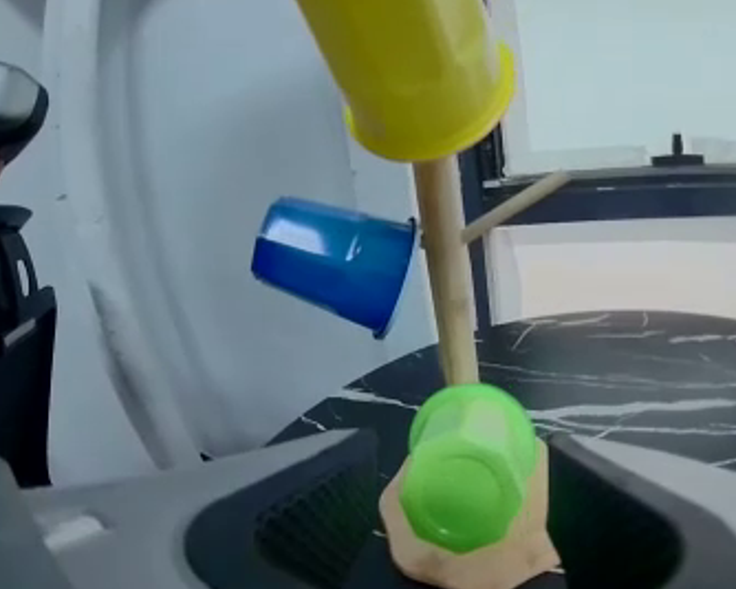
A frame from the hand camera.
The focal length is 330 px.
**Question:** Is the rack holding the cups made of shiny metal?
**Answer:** No, it looks wooden.

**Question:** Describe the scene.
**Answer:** Several brightly coloured plastic cups hang on a wooden stand with pegs, seen from between dark gripper fingers. The stand is on a dark tabletop with white marble-like veins. Behind it are a pale wall and a dark-framed window or panel.

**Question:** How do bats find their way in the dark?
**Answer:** Many bats use echolocation, making calls and listening for the echoes.

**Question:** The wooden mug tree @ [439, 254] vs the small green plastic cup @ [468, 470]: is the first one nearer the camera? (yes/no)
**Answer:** no

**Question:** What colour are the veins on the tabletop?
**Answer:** White.

